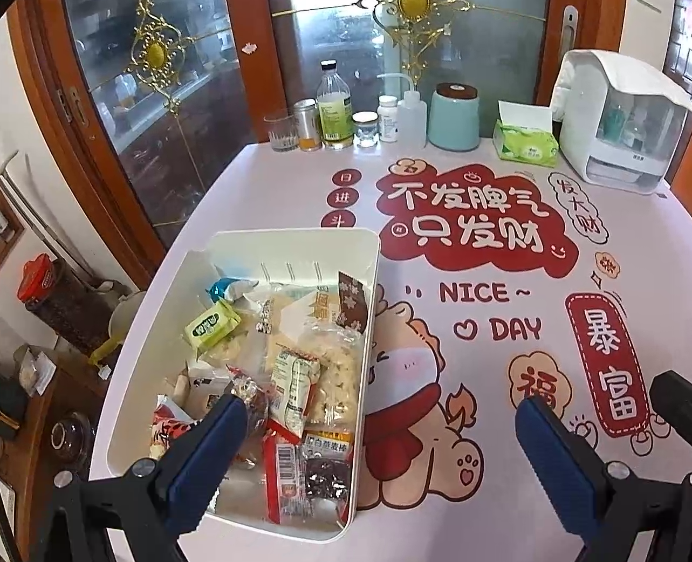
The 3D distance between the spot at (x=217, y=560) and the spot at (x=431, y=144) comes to 80 cm.
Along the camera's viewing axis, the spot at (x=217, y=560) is 23 cm out.
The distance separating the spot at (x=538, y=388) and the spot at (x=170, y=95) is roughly 103 cm.
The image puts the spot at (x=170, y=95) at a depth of 71 cm.
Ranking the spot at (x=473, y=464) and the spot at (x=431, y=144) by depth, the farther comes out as the spot at (x=431, y=144).
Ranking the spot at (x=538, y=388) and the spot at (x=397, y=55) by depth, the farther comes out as the spot at (x=397, y=55).
